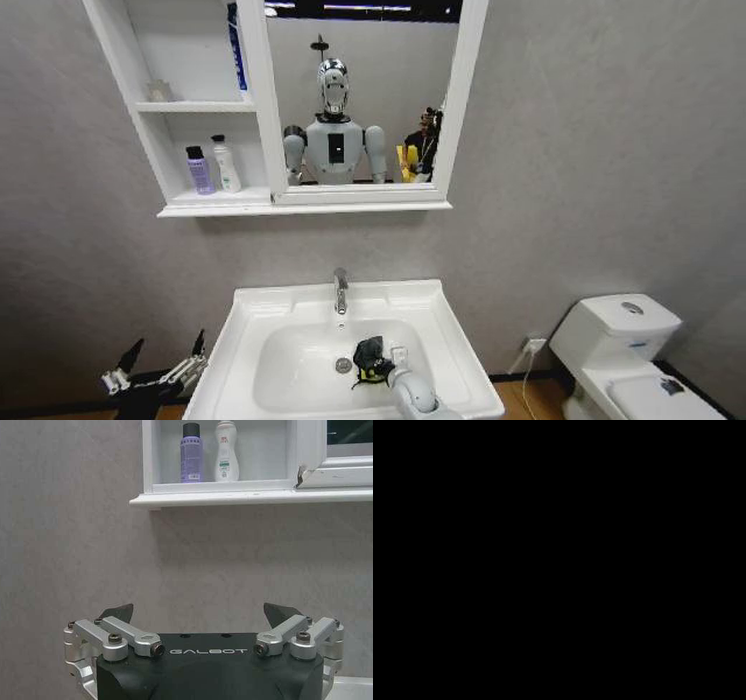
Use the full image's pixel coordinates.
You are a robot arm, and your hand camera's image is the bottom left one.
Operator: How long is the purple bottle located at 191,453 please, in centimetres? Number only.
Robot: 12.3
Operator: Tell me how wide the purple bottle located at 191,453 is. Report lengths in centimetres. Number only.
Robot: 4.5
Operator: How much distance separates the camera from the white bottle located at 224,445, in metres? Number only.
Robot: 0.540
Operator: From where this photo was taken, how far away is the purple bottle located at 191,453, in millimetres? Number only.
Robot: 552
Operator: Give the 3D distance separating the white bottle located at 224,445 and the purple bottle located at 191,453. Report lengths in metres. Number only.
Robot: 0.066
